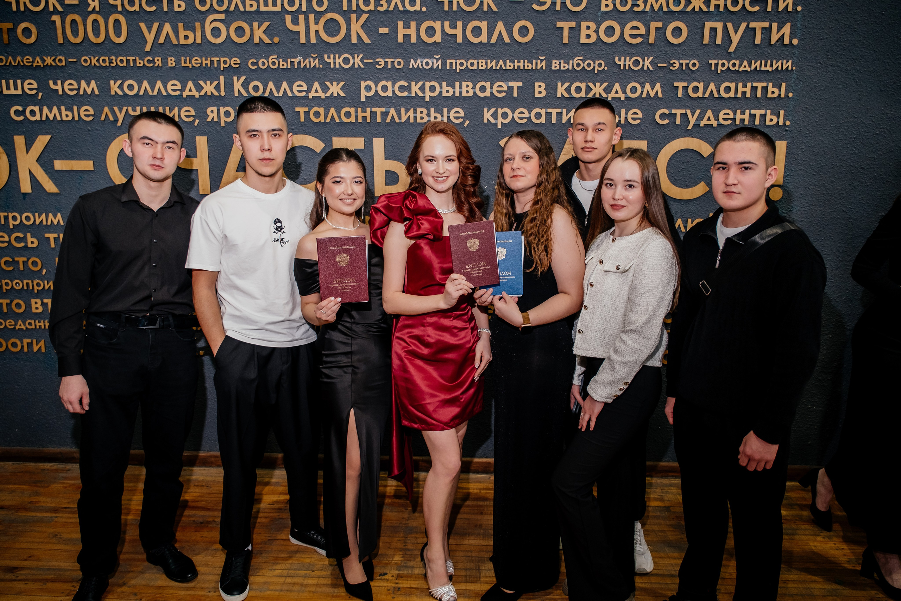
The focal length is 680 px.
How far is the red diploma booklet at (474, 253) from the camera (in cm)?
223.5
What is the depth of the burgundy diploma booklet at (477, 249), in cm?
223.5
